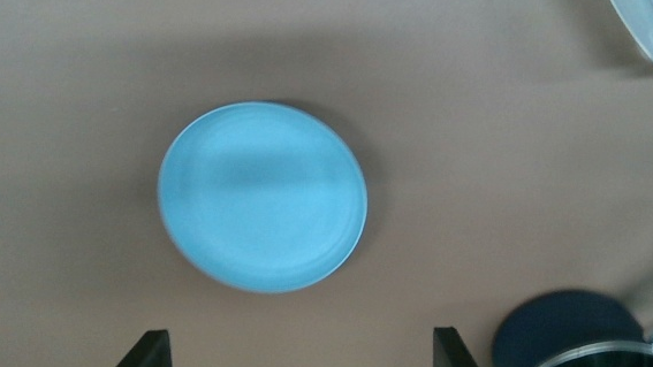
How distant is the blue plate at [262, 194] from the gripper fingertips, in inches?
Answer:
around 11.3 in
